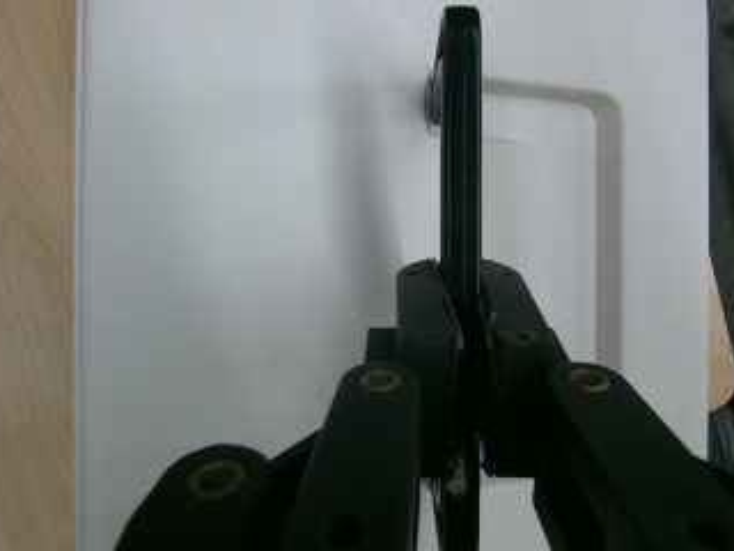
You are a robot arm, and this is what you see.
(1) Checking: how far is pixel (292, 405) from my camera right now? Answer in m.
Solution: 0.19 meters.
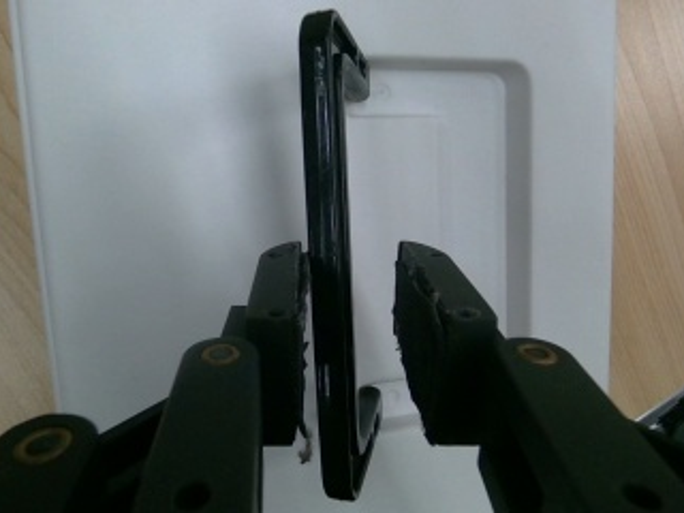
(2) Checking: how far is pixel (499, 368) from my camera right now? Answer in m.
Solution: 0.07 meters.
